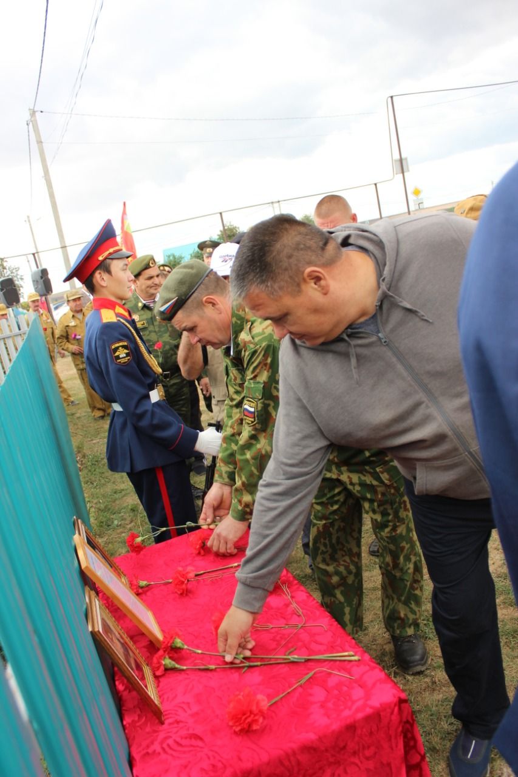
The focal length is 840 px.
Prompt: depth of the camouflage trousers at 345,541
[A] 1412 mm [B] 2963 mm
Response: B

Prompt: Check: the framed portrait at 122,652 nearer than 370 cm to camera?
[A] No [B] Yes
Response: B

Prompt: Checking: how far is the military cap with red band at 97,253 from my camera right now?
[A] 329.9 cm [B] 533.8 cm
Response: A

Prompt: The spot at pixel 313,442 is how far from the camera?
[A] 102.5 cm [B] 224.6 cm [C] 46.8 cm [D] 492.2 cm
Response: B

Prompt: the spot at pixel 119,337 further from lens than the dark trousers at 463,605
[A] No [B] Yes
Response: B

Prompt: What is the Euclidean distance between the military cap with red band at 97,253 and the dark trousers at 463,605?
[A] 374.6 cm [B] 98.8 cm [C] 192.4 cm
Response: C

